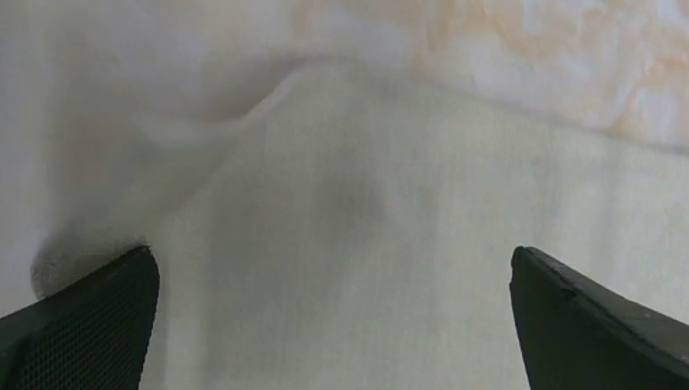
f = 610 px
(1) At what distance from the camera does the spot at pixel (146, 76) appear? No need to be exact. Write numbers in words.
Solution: one hundred fifty-three millimetres
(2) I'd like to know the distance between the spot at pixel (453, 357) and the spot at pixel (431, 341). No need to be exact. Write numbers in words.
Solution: eleven millimetres
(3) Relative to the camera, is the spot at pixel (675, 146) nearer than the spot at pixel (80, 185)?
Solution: no
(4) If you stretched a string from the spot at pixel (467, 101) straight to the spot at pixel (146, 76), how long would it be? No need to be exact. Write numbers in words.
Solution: one hundred millimetres
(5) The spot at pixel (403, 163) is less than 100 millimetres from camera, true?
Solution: no
